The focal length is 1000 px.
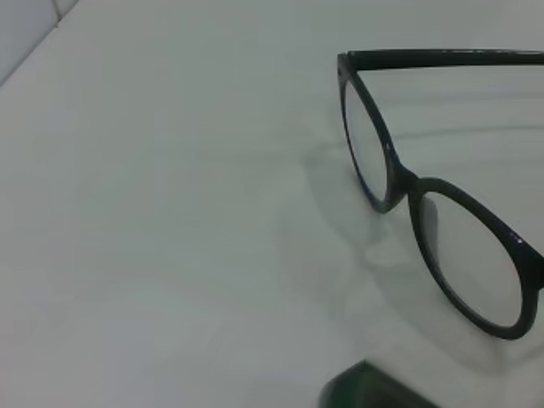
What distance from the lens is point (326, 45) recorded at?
1.650 feet

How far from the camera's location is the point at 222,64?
1.644 feet

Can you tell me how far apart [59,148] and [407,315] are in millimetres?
190

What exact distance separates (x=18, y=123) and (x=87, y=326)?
0.14 m

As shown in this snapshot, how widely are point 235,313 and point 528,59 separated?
16.0cm

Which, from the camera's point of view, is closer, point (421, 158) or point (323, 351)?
point (323, 351)

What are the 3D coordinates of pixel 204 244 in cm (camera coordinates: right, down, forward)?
(-2.8, 1.7, 40.6)

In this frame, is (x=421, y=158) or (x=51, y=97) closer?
(x=421, y=158)

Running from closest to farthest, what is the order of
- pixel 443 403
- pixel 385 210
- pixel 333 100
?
pixel 443 403 < pixel 385 210 < pixel 333 100

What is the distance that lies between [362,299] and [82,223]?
12.8 centimetres

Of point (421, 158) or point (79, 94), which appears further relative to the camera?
point (79, 94)

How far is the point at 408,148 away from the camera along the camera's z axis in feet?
1.43

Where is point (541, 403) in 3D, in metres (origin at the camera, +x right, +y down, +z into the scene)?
(0.088, 0.065, 0.331)

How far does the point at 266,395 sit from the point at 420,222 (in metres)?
0.08

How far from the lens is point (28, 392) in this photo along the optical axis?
0.36 m

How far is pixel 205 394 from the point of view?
351 mm

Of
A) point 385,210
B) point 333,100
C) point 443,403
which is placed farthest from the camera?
point 333,100

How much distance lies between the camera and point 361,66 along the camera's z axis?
406mm

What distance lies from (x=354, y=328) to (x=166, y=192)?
0.374ft

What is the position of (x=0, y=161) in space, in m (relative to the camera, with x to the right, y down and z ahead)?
(-0.126, -0.020, 0.462)

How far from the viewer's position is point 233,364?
1.179 feet

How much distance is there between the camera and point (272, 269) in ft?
1.28

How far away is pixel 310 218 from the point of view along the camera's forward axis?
0.41 meters
